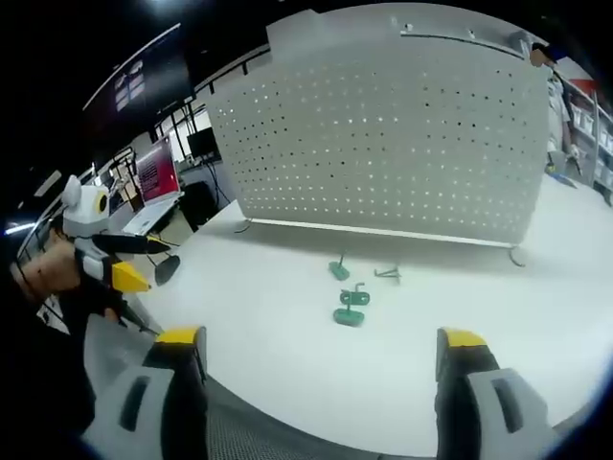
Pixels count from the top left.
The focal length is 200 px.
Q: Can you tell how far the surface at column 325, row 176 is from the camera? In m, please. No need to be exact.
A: 0.39 m
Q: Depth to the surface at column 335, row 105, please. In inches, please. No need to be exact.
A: 11 in
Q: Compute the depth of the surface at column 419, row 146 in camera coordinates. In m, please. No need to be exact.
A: 0.28 m
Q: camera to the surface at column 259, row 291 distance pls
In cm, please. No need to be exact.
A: 35 cm
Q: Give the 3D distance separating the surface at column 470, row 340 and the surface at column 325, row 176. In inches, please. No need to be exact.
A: 14 in
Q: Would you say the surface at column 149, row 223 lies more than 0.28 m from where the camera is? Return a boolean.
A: true
